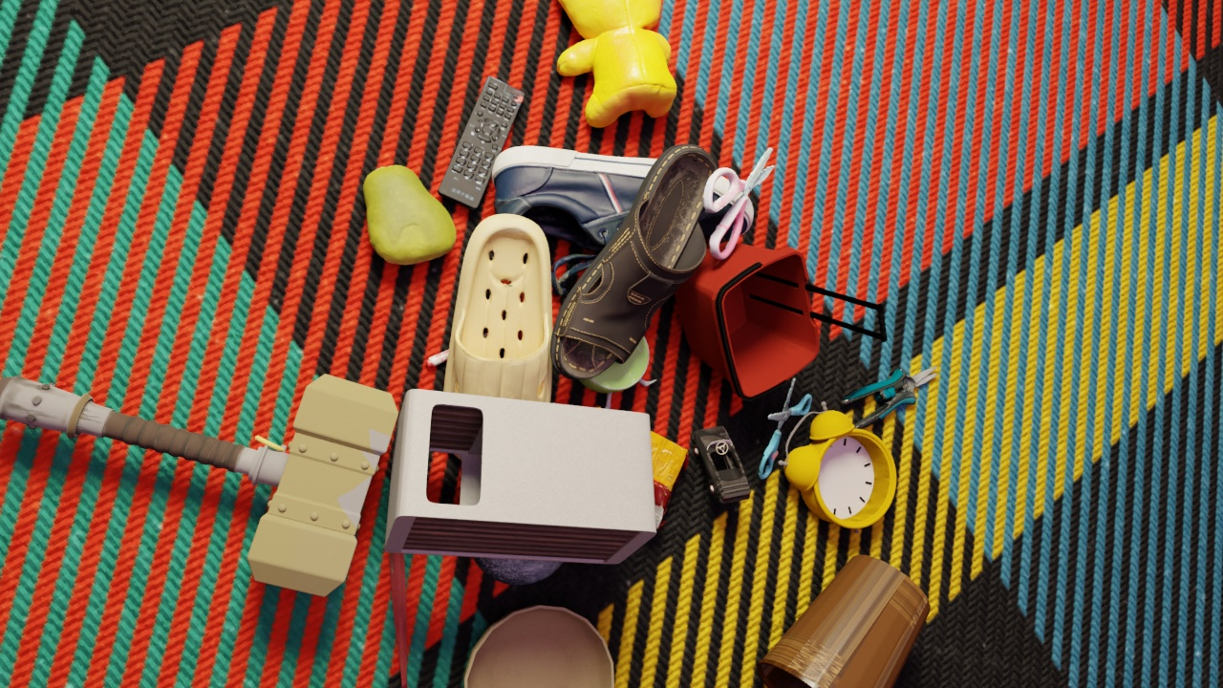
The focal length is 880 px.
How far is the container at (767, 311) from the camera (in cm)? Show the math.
Edge pixels: (722, 376), (883, 305)
Actual size across the line of sight ≈ 18.5 cm
Apparent size = √((883 - 722)² + (376 - 305)²) = 176 px
Depth = focal length · actual size / apparent size = 880 · 18.5 / 176 = 92.5 cm
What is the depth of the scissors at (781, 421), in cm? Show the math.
Edge pixels: (809, 393), (758, 476)
Actual size across the line of sight ≈ 11.1 cm
Apparent size = √((809 - 758)² + (476 - 393)²) = 97 px
Depth = focal length · actual size / apparent size = 880 · 11.1 / 97 = 100.7 cm
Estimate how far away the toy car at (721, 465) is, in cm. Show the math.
Edge pixels: (706, 428), (737, 502)
Actual size across the line of sight ≈ 8.9 cm
Apparent size = √((737 - 706)² + (502 - 428)²) = 80 px
Depth = focal length · actual size / apparent size = 880 · 8.9 / 80 = 97.9 cm
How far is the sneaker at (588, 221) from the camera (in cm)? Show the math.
Edge pixels: (495, 160), (656, 160)
Actual size across the line of sight ≈ 17.4 cm
Apparent size = 656 - 495 = 161 px
Depth = focal length · actual size / apparent size = 880 · 17.4 / 161 = 95.1 cm
